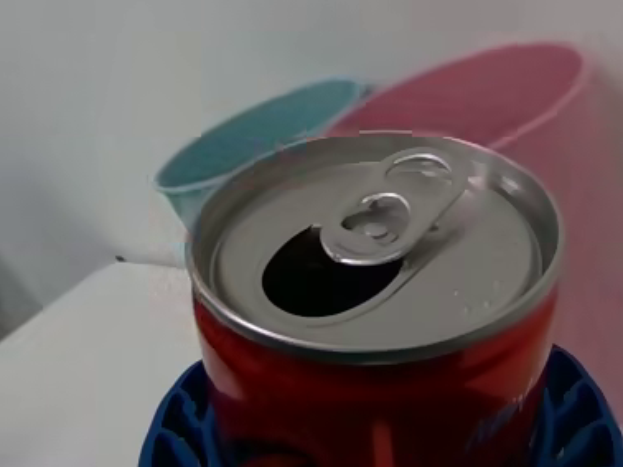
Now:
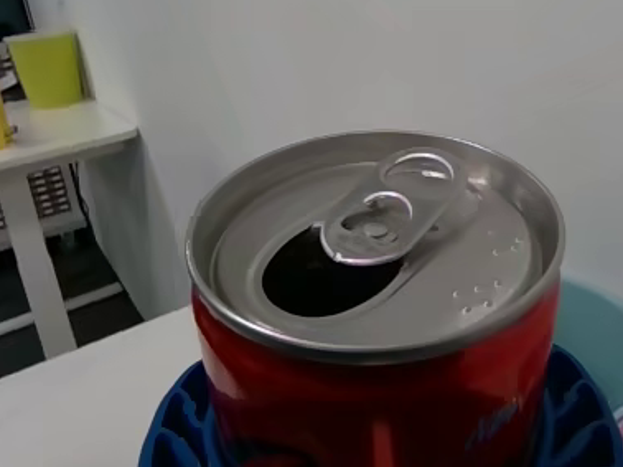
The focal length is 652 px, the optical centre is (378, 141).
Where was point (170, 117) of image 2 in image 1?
out of view
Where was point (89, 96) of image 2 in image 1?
out of view
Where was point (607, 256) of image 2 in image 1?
[306, 44]
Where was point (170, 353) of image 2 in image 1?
[18, 342]
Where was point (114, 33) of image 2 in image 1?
out of view
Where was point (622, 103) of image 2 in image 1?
out of view
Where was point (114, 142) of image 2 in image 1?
out of view
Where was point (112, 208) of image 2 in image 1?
out of view
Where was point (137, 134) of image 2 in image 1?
out of view
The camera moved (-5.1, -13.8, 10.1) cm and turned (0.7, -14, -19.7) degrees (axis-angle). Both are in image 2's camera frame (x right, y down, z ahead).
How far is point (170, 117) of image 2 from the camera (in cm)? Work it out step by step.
Same point in image 1: out of view, so can't triangulate
Depth by eye ≈ 119.7 cm
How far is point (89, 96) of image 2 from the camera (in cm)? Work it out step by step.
Same point in image 1: out of view, so can't triangulate
Depth by eye ≈ 191.0 cm
